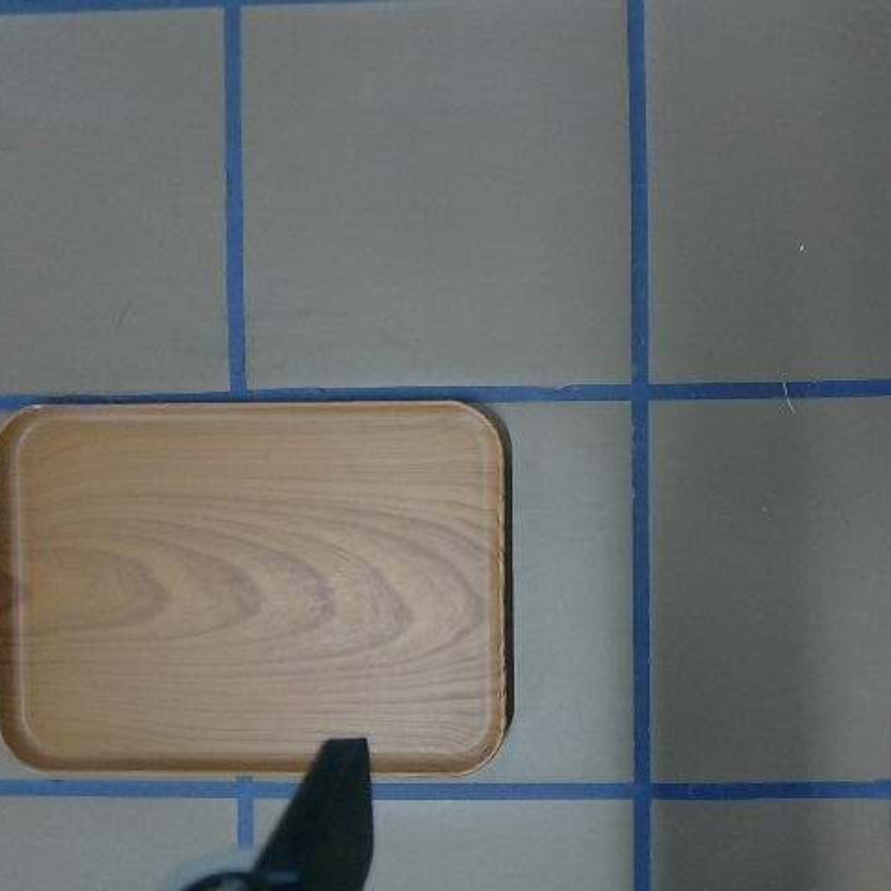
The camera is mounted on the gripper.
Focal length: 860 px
Q: Check the distance from my fingertips to the wooden tray at 240,585.
A: approx. 41.8 centimetres
